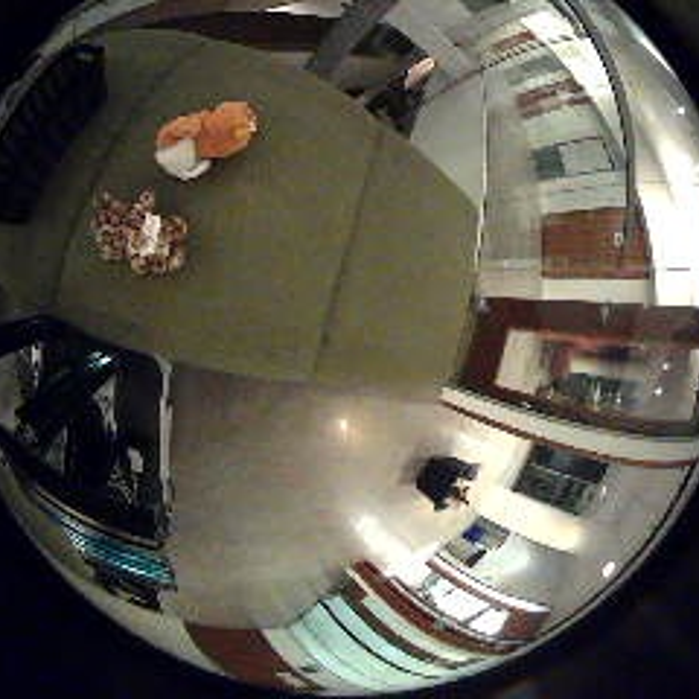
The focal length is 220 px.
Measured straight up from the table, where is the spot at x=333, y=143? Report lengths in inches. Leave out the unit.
0.0
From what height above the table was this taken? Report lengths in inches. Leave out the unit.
16.4
